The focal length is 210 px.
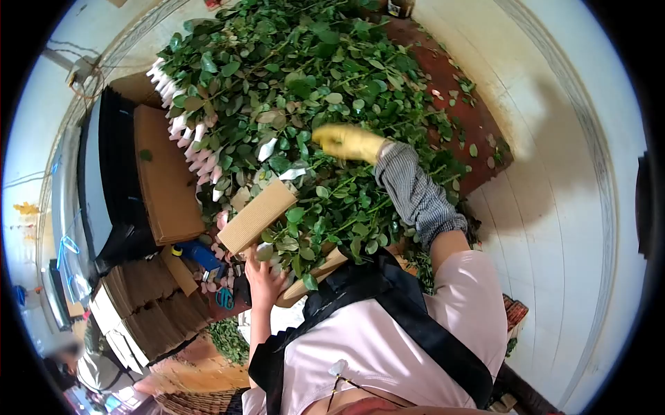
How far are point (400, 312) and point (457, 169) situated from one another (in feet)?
1.847

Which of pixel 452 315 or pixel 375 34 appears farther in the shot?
pixel 375 34

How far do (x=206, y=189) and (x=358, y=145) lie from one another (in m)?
0.574

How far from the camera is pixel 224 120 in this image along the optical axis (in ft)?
1.725

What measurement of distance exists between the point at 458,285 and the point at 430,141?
1.922 ft

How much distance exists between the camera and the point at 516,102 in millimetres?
508

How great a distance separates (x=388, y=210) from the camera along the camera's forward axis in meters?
0.564

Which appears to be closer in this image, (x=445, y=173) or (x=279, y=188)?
(x=279, y=188)

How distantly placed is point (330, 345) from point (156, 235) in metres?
0.557

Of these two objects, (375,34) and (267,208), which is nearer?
(267,208)

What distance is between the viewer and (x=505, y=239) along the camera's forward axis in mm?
975

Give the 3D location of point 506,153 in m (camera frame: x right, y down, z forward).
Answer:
(0.766, -0.225, 0.654)

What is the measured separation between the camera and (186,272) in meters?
0.579

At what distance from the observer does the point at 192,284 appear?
58.4 centimetres

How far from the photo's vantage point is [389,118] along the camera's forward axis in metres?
0.659

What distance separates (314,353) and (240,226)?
0.345 meters

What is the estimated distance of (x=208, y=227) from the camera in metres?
0.666

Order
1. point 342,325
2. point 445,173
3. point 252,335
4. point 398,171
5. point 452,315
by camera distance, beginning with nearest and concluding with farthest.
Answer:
point 452,315 → point 342,325 → point 398,171 → point 252,335 → point 445,173

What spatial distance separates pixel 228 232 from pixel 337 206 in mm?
283

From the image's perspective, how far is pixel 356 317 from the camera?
24.8cm

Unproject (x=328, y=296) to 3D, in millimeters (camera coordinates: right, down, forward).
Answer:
(-1, 206, 451)

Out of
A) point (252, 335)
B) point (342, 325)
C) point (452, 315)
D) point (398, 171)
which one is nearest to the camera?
point (452, 315)

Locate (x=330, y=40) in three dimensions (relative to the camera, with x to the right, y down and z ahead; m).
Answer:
(0.007, -0.507, 0.509)
